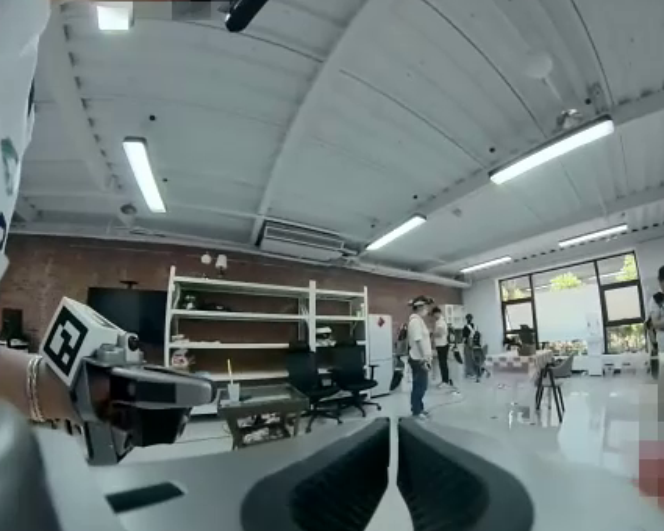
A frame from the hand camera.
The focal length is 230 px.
**Question:** the depth at point (x=563, y=370)? A rough figure will do.
**Answer:** About 5 ft.

**Question:** Find the real distance, not the image one, between point (x=574, y=177) and point (x=380, y=114). A rough figure will do.
**Answer:** Straight line: 8 ft.

**Question:** What's the camera's distance to point (x=574, y=177)? A rough figure will do.
**Answer:** That's 6 ft.

**Question:** Based on this photo, what's the distance between point (x=374, y=269) and point (x=580, y=349)? A rough figure will do.
**Answer:** Somewhere around 16 ft.

